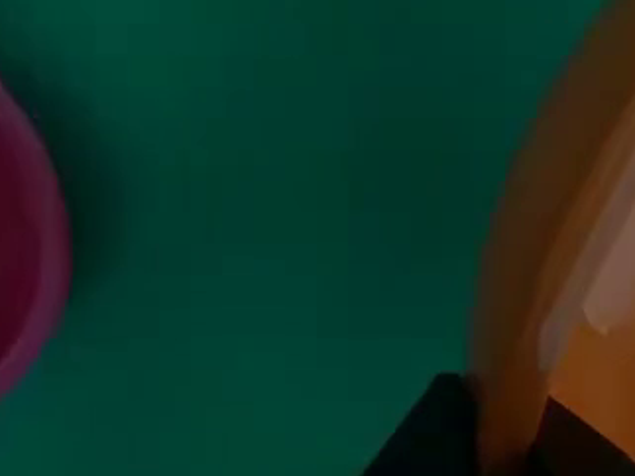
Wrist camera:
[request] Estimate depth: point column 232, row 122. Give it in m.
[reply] About 0.230m.
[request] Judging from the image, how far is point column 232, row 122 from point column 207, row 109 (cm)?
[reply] About 0.9cm.
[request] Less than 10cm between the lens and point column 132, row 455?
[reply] No.
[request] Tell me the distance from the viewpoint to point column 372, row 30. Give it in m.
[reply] About 0.232m.
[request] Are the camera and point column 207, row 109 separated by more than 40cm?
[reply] No.
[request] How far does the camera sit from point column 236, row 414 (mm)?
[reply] About 247mm.
